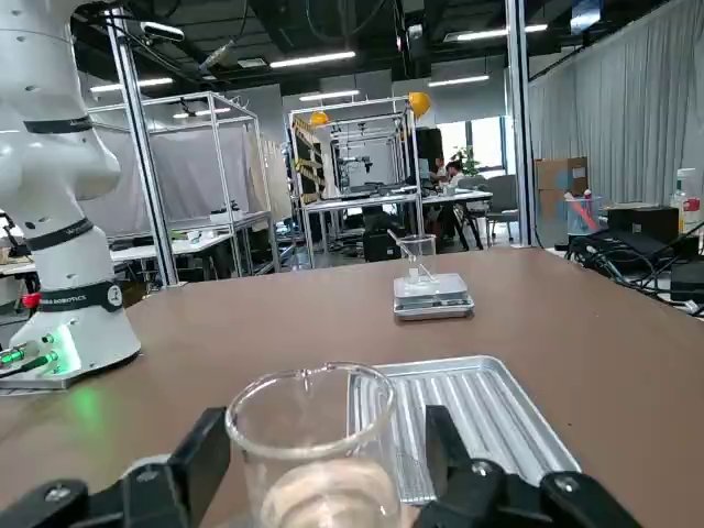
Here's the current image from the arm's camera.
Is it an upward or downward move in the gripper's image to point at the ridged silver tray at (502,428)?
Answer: Down.
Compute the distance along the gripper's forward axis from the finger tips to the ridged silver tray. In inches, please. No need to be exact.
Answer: 10 inches.
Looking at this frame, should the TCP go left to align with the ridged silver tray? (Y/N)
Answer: N.
